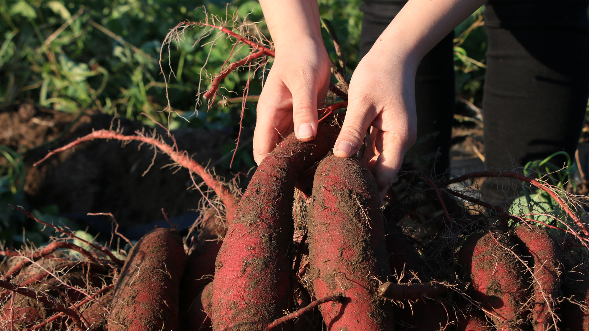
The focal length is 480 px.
How long would a straight line from the red sweet potato at (199, 268) to the red root stem at (172, 154) be? Use m. 0.112 m
